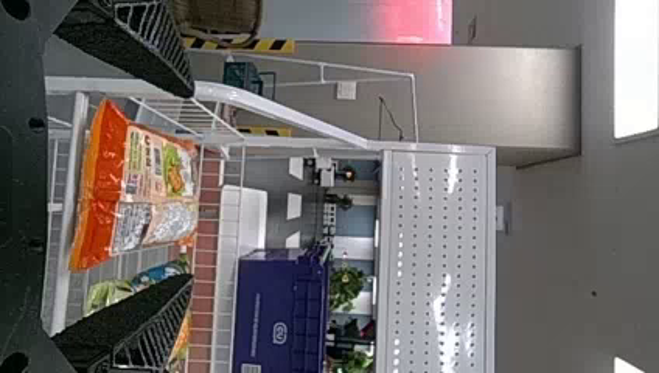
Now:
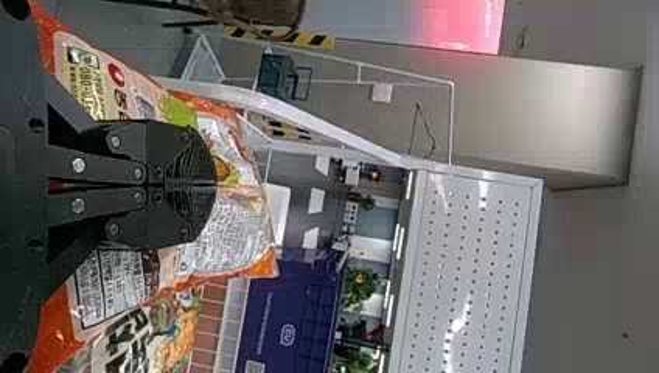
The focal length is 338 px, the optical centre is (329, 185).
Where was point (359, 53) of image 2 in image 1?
[321, 54]
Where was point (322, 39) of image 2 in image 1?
[282, 43]
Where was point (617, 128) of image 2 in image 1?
[566, 103]
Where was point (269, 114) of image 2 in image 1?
[240, 104]
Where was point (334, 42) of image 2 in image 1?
[295, 46]
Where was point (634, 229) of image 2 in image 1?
[591, 194]
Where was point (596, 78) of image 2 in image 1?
[541, 59]
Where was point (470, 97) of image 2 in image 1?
[430, 87]
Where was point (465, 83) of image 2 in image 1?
[424, 74]
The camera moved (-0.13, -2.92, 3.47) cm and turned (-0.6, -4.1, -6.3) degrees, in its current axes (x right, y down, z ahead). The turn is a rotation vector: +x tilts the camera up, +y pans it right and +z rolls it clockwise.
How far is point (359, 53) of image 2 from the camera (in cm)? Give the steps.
Same point in image 1: (321, 54)
Lens distortion: small
Without the rotation = (321, 54) rotated by (0.6, 4.1, 6.3) degrees = (360, 51)
Disparity in y = 51 - 53 = -2 px, too small to triangulate
Estimated depth: about 229.7 cm
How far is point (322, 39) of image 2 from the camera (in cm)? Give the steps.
Same point in image 1: (282, 43)
Lens distortion: small
Without the rotation = (282, 43) rotated by (0.6, 4.1, 6.3) degrees = (322, 37)
Disparity in y = 37 - 39 = -2 px, too small to triangulate
Estimated depth: about 228.7 cm
